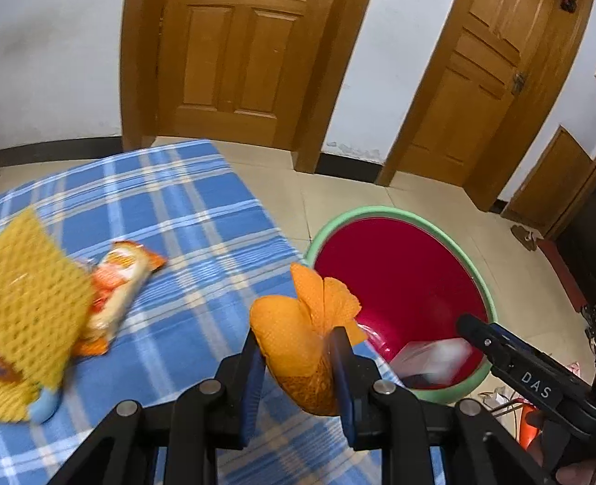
- camera to the surface at <302, 115> distance pls
a) 0.78m
b) 0.44m
c) 1.36m
- c
- Report the depth value at the surface at <246, 118>.
a) 2.52m
b) 1.38m
- b
- Let me know the depth of the surface at <507, 198>.
a) 1.67m
b) 1.15m
- a
- which is deeper the surface at <218, 287> or the surface at <217, 31>
a) the surface at <217, 31>
b) the surface at <218, 287>
- a
- Next: the surface at <253, 148> or the surface at <270, 337>, which is closer to the camera?
a) the surface at <253, 148>
b) the surface at <270, 337>
- b
- How far is the surface at <218, 287> located from the surface at <253, 148>?
a) 1.39m
b) 2.54m
c) 0.76m
- a
